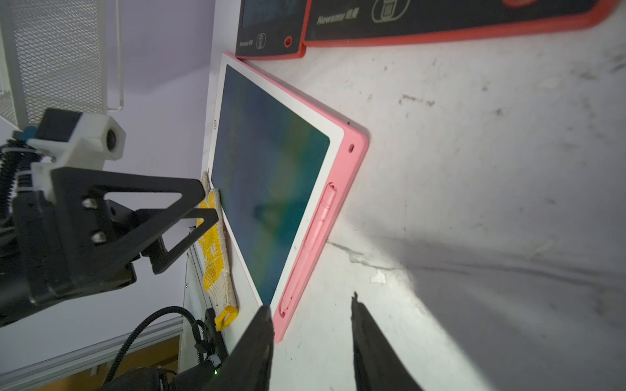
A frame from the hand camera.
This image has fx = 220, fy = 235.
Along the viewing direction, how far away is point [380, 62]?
It's roughly 11.3cm from the lens.
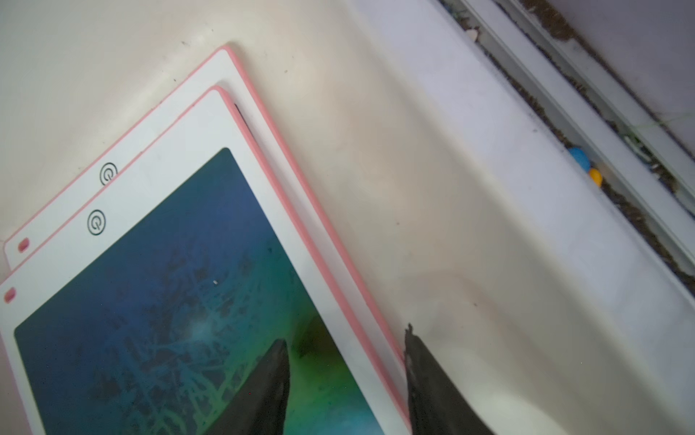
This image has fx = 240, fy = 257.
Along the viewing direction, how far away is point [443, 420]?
It's roughly 5.9cm from the lens.
